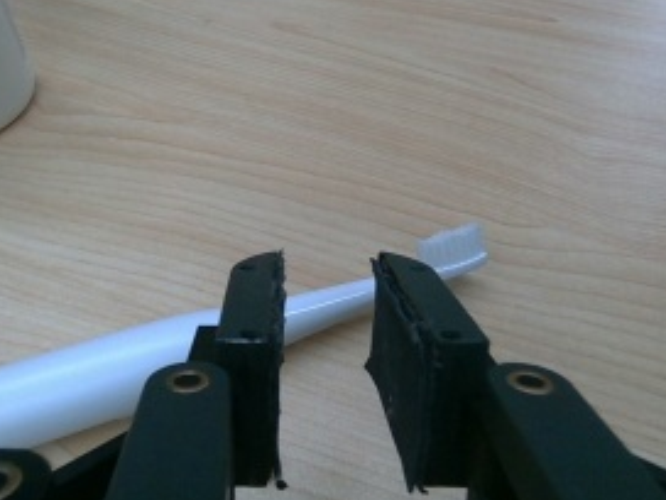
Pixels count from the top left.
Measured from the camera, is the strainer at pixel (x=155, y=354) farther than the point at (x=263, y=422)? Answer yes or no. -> This photo doesn't show any strainer.
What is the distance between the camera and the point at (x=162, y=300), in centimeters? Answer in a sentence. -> Along the camera's viewing axis, the point at (x=162, y=300) is 18.2 centimetres out.
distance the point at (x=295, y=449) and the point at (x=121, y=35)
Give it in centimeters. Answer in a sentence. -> The actual distance between the point at (x=295, y=449) and the point at (x=121, y=35) is close to 23.4 centimetres.
